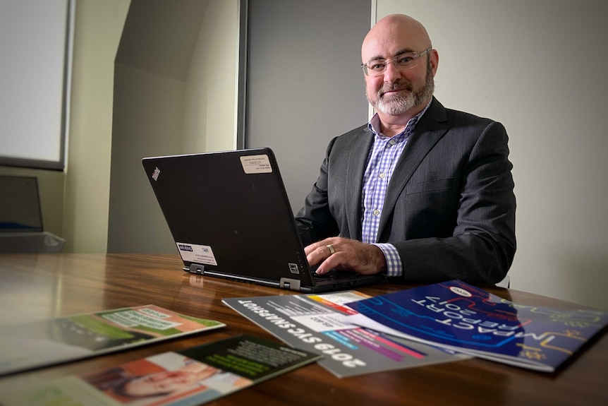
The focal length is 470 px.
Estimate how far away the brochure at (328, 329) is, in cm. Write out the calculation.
Endpoints: (222, 300), (469, 357)
Real size ≈ 29.1 cm
Size in pixels = √((469 − 222)² + (357 − 300)²) = 253 px
Depth = focal length × real size / size in pixels = 470 × 29.1 / 253 = 54.1 cm
